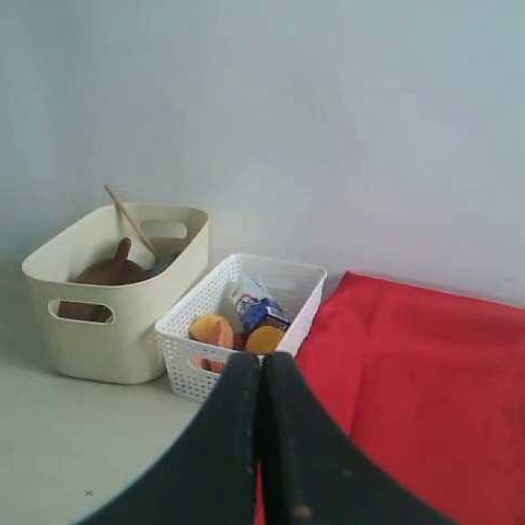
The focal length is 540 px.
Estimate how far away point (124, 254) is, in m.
0.691
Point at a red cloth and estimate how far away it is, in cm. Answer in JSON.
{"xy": [450, 387], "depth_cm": 61.9}
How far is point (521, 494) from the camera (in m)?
0.492
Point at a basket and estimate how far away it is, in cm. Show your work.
Location: (117, 350)
Endpoints: (32, 293), (183, 293)
Size in the image = 183 - 32 = 151 px
True size ~ 17.1 cm
Depth = focal length * true size / size in the image = 540 * 17.1 / 151 = 61.2 cm
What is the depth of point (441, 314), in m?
0.697
